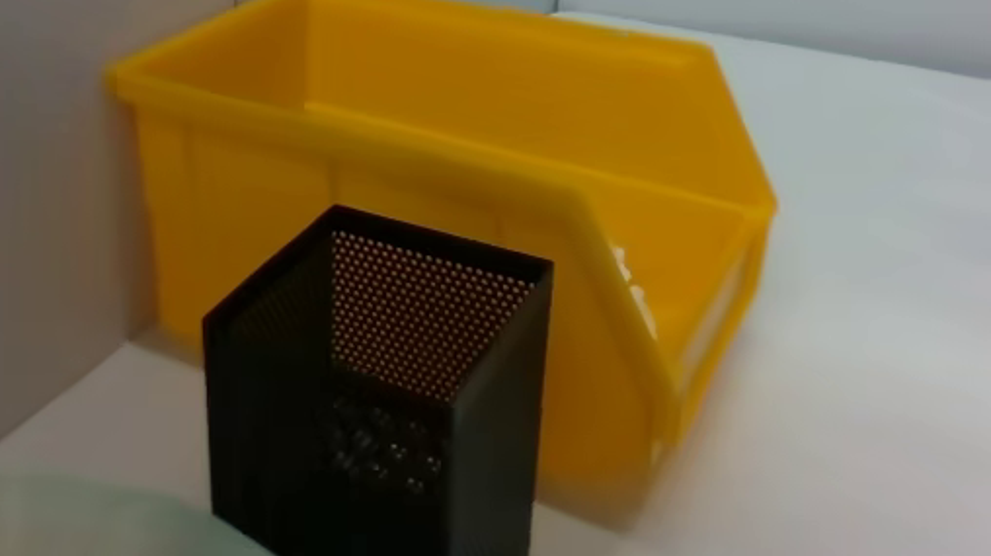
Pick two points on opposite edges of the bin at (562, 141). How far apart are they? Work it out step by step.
Physical size ≈ 24.6 cm
Opposite edges: (125, 60), (737, 321)
Size in pixels = sqrt((737 - 125)^2 + (321 - 60)^2) = 665 px
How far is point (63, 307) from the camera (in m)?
0.44
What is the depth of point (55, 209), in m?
0.42
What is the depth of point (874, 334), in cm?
49.3
